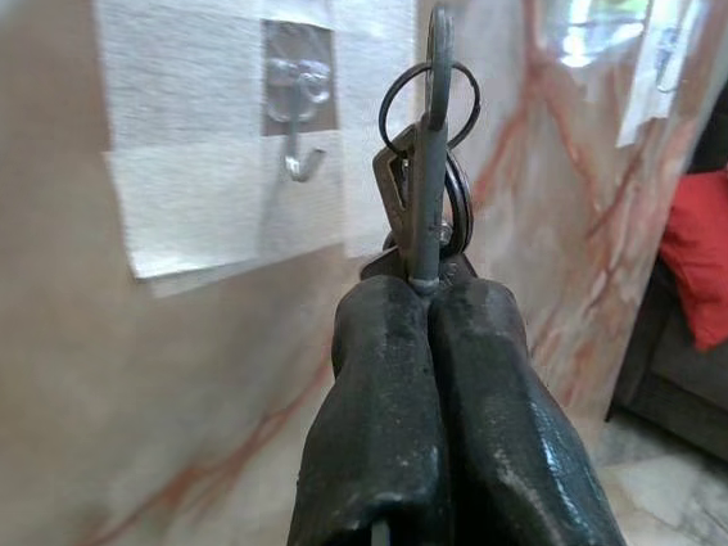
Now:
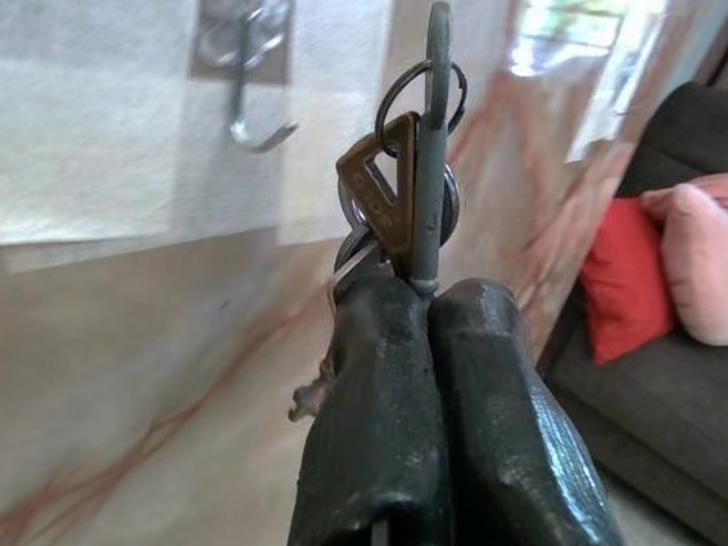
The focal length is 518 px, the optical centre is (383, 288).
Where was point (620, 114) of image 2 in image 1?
[669, 91]
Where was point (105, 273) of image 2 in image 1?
[218, 293]
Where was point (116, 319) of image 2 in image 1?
[229, 329]
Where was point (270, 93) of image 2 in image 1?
[324, 137]
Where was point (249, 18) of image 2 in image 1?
[298, 82]
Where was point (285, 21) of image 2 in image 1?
[329, 79]
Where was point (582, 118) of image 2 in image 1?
[626, 102]
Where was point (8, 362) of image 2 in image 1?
[159, 367]
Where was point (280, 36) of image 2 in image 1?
[326, 92]
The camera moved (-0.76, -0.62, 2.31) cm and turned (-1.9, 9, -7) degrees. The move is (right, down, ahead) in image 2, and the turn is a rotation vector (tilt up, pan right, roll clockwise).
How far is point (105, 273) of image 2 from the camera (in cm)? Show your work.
Same point in image 1: (218, 293)
Lens distortion: small
Corrected for the turn = (218, 293) rotated by (1.9, -9, 7) degrees = (125, 249)
Shift in y = 249 - 273 = -24 px
Pixels from centre = 249 - 288 = -39 px
Depth = (focal length · move down - pixels from centre · move ahead) / shift = (518 · (-0.62) - (-39) · 2.31) / (-24) = (-321.16 - (-90.09)) / (-24) = -231.07 / (-24) = 9.6 cm
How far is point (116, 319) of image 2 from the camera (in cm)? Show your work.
Same point in image 1: (229, 329)
Lens distortion: small
Corrected for the turn = (229, 329) rotated by (1.9, -9, 7) degrees = (133, 288)
Shift in y = 288 - 319 = -31 px
Pixels from centre = 288 - 288 = 0 px
Depth = (focal length · move down - pixels from centre · move ahead) / shift = (518 · (-0.62) - 0 · 2.31) / (-31) = (-321.16 - 0) / (-31) = -321.16 / (-31) = 10.4 cm
